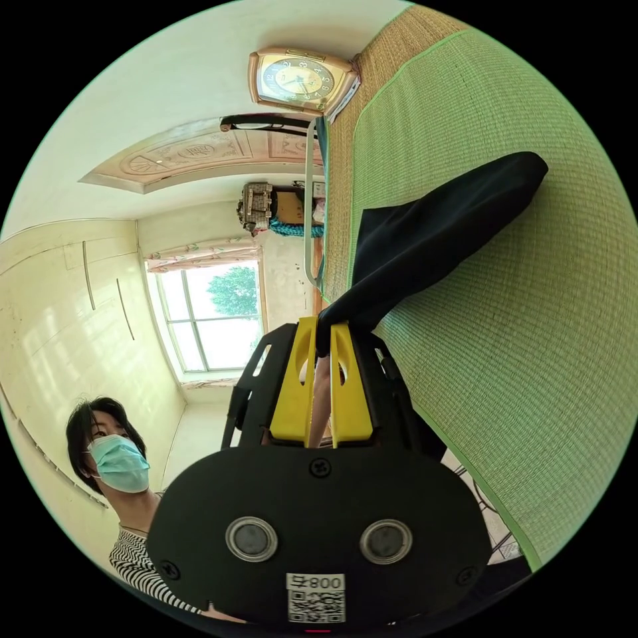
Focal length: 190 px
**Hey, which is nearer the camera, the spot at [199, 216] or the spot at [270, 213]?
Options: the spot at [199, 216] | the spot at [270, 213]**
the spot at [270, 213]

**Please compute the straight-line distance between the spot at [270, 213] and the spot at [174, 303].
Options: 275 cm | 426 cm**
275 cm

**I'm trying to figure out if the spot at [214, 377] or the spot at [429, 333] is closer to the camera. Which?
Options: the spot at [429, 333] | the spot at [214, 377]**
the spot at [429, 333]

**Could you check which is nearer to the camera, the spot at [171, 401] or the spot at [365, 431]?
Options: the spot at [171, 401] | the spot at [365, 431]**
the spot at [365, 431]

**What is the distance between the camera and the spot at [174, 303]?
Options: 1366 cm | 641 cm | 301 cm | 2912 cm**
301 cm

